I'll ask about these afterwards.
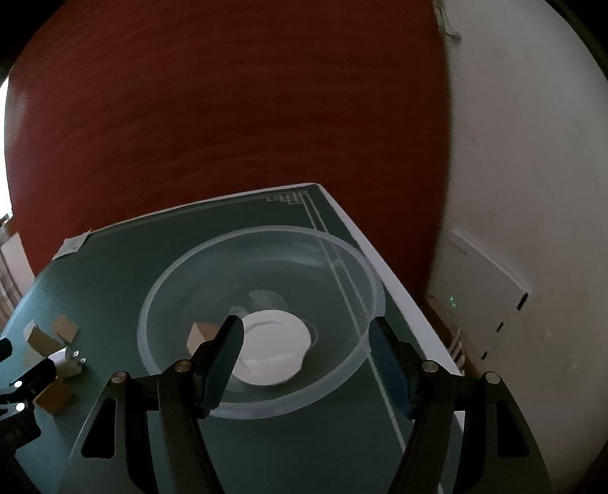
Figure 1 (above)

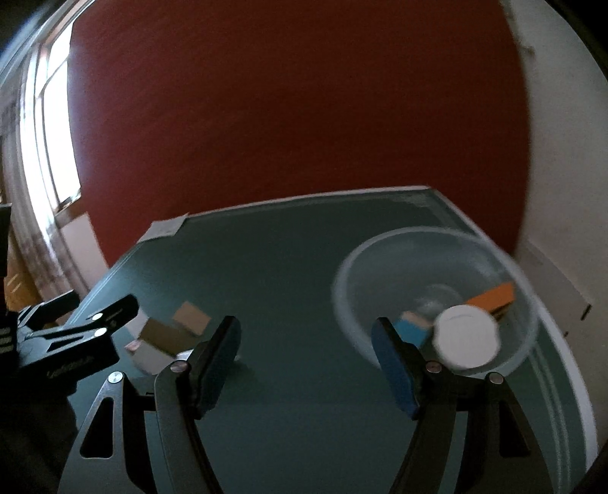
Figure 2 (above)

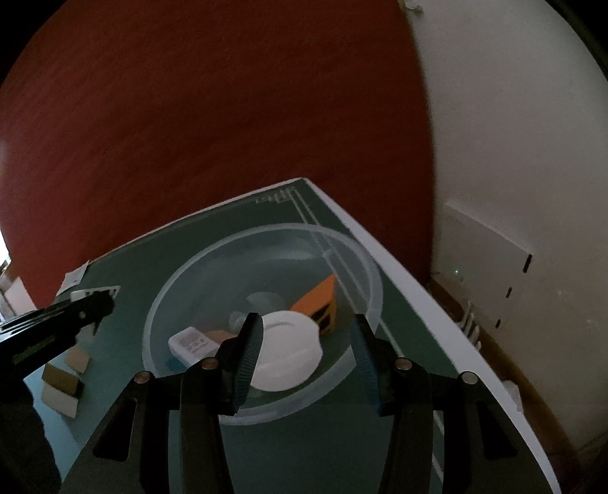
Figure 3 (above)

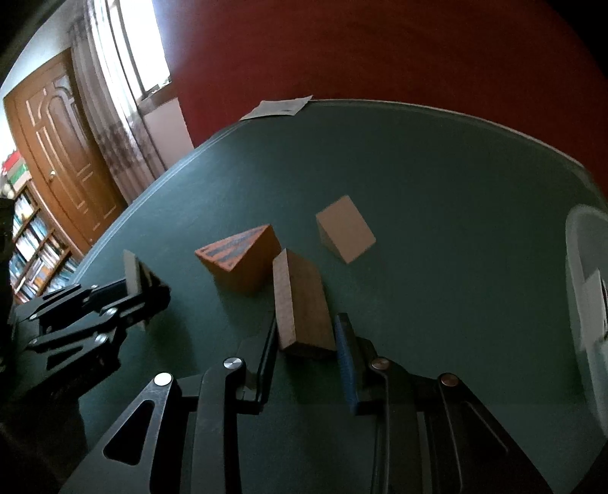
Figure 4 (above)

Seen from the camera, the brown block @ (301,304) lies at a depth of 110 mm.
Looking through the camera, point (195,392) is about 64 mm away.
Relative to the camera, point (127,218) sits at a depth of 275 mm.
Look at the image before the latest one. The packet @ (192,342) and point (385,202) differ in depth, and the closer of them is the packet @ (192,342).
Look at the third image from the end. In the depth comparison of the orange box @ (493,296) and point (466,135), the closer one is the orange box @ (493,296).
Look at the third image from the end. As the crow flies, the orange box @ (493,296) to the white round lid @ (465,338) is 63 mm.
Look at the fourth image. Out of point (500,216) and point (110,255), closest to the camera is point (500,216).
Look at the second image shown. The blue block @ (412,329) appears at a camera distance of 169 mm.
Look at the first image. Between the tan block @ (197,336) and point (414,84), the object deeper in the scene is point (414,84).
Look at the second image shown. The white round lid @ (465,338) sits 147 mm from the camera.
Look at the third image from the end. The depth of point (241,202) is 586 mm.
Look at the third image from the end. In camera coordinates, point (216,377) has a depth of 74 mm.
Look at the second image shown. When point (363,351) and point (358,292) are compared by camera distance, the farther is point (358,292).
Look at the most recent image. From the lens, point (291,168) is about 245 mm away.
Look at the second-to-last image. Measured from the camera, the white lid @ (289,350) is 147 mm away.
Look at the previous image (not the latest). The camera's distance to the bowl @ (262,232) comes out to 267 mm.
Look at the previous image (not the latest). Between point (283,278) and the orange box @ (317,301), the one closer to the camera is the orange box @ (317,301).
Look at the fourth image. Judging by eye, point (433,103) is 331 mm from the camera.
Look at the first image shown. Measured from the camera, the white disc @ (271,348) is 152 mm away.
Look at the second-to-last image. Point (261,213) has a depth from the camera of 393 mm.
